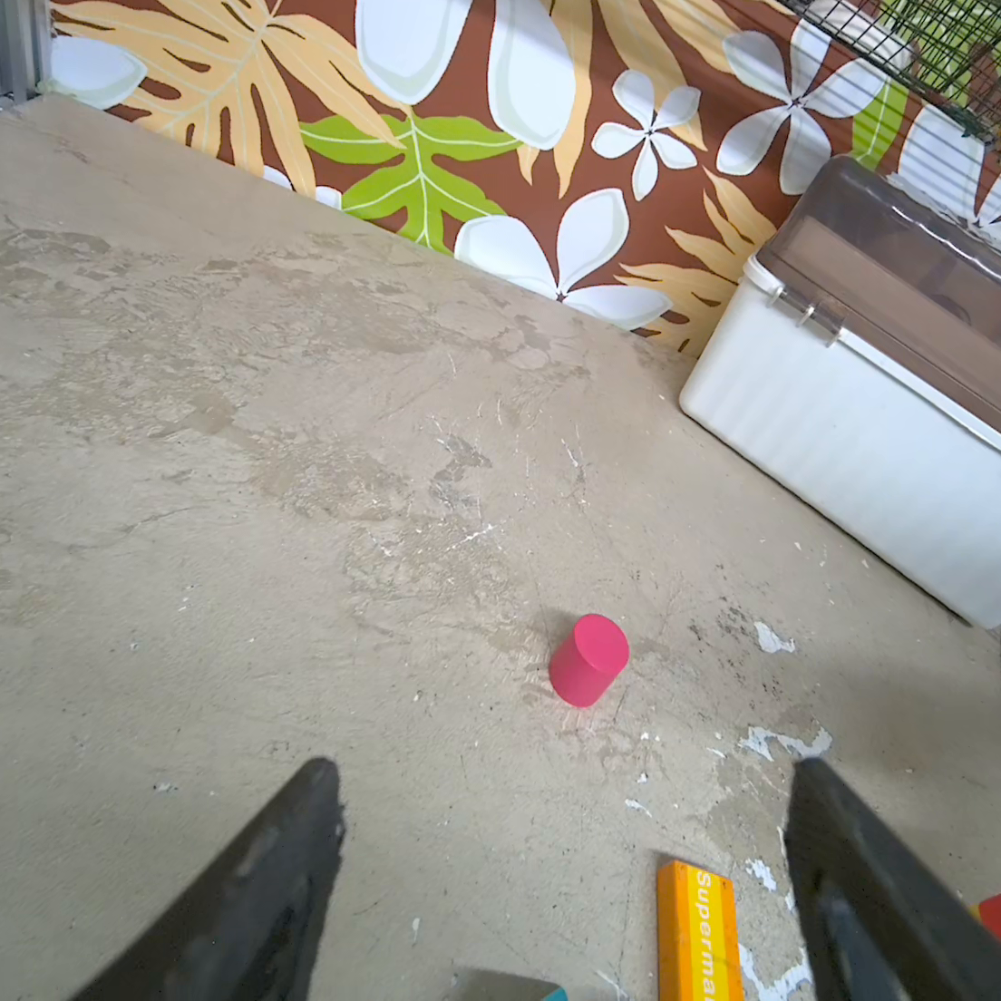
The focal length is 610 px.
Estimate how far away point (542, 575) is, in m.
0.34
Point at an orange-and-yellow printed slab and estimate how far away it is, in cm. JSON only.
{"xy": [699, 916], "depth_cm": 24.0}
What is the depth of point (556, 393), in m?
0.48
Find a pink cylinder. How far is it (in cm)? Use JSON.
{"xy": [590, 658], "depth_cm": 28.1}
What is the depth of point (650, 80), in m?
0.52
